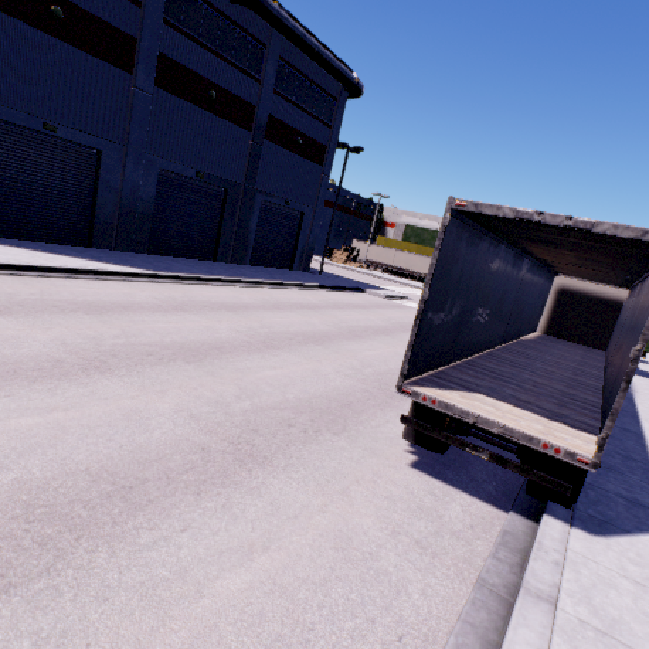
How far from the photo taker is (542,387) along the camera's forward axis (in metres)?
8.74

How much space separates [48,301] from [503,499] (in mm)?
11519

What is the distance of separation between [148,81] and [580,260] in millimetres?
20382

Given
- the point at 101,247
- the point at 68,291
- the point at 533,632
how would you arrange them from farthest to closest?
the point at 101,247, the point at 68,291, the point at 533,632

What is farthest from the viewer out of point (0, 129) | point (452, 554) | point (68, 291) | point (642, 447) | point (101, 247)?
point (101, 247)

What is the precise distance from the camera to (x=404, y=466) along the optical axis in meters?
7.06

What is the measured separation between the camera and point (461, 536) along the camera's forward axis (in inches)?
218

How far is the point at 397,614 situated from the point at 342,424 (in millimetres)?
4201

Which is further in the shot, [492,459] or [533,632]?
[492,459]

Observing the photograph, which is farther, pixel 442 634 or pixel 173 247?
pixel 173 247

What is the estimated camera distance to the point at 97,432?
6.00m

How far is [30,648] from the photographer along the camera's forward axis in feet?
9.99

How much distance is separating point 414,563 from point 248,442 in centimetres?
293

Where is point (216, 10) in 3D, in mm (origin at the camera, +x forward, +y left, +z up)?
(23535, 5459, 15743)

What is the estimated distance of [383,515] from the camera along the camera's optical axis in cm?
561

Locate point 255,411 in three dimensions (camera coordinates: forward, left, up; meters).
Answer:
(7.86, 1.20, -1.53)

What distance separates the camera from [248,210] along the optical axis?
2906 cm

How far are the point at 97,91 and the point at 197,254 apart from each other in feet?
31.8

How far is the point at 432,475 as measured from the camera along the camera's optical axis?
699cm

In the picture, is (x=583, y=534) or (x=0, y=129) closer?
(x=583, y=534)

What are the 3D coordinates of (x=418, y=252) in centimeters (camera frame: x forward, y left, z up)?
(7067, -1458, 1093)

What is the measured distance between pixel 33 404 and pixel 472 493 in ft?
21.3

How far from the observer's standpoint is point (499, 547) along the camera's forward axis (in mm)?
5353
